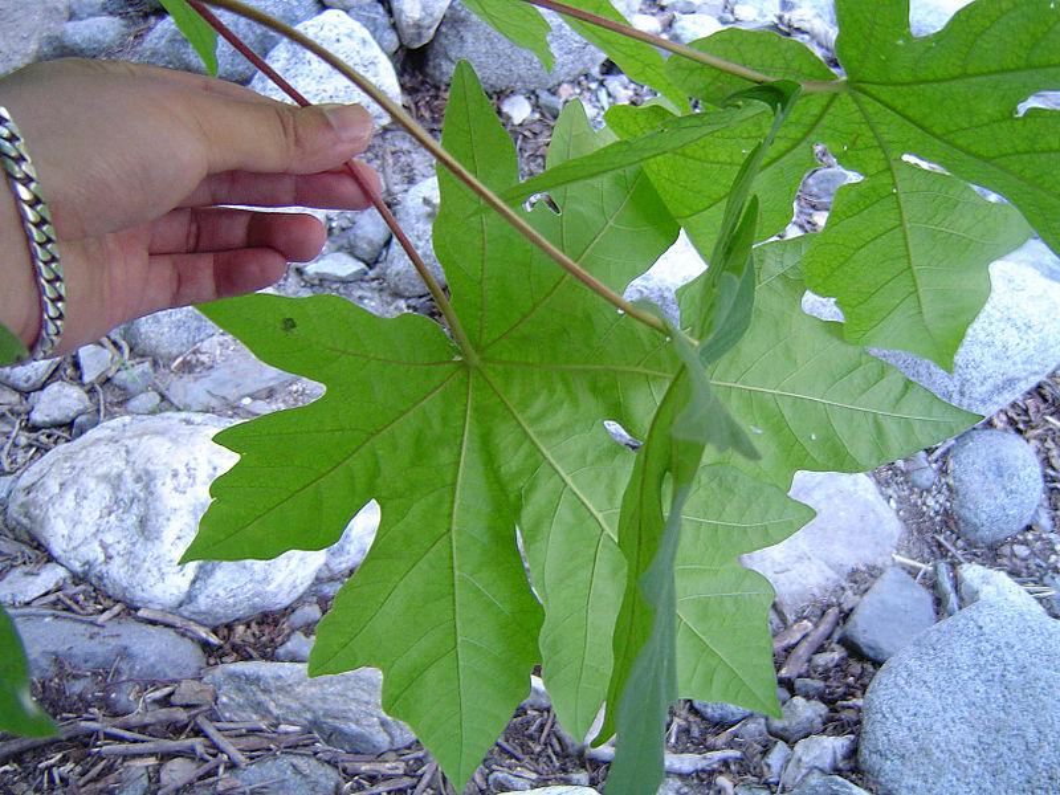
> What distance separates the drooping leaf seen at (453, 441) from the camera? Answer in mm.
627 millimeters
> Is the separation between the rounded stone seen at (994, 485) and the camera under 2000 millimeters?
yes
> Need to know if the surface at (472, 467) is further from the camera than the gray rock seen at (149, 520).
no
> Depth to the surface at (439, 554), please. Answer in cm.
62.0 centimeters
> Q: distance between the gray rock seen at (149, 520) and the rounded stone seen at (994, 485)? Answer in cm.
55.6 centimeters
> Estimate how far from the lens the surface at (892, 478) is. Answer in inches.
40.3 inches
